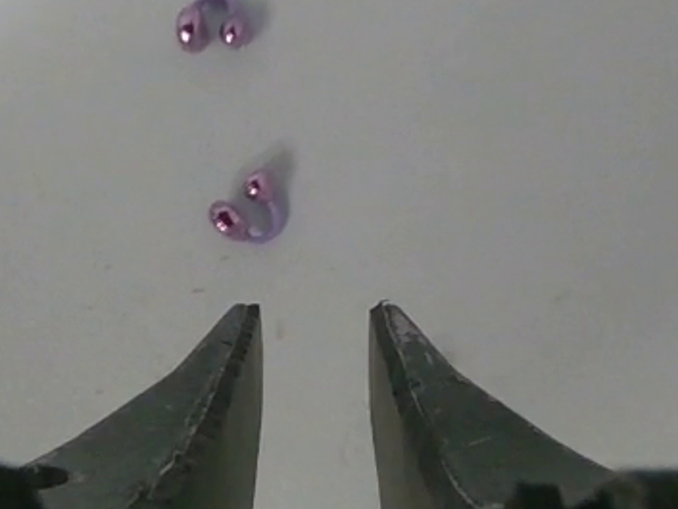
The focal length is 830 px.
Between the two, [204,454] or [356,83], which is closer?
[204,454]

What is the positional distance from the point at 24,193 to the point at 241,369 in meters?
0.27

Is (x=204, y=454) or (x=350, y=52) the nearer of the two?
(x=204, y=454)

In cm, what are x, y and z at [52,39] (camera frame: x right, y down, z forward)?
(-12.3, -9.3, 34.8)

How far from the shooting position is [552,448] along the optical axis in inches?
3.35

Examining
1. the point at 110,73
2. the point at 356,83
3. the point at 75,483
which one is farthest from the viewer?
the point at 110,73

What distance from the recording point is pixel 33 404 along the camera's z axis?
354 millimetres

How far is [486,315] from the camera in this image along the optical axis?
0.31m

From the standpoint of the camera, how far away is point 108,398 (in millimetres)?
345

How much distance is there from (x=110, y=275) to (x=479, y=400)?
27.0 cm

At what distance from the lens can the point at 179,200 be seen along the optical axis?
336 mm

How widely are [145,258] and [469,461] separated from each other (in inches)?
10.95

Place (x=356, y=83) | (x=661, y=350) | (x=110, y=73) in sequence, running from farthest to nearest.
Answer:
(x=110, y=73) > (x=356, y=83) > (x=661, y=350)

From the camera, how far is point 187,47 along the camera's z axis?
0.32 m

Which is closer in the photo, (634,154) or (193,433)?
(193,433)

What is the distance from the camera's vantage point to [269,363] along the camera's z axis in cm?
32.9

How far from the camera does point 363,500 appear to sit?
1.053 feet

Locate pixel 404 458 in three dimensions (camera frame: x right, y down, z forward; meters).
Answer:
(0.007, 0.024, 0.097)

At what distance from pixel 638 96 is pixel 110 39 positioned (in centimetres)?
21.1

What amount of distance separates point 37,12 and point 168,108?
76 millimetres

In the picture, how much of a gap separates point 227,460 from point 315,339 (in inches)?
8.98

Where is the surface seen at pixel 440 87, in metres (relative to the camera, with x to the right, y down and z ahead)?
(0.038, -0.063, 0.310)

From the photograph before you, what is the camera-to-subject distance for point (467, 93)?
1.011 feet
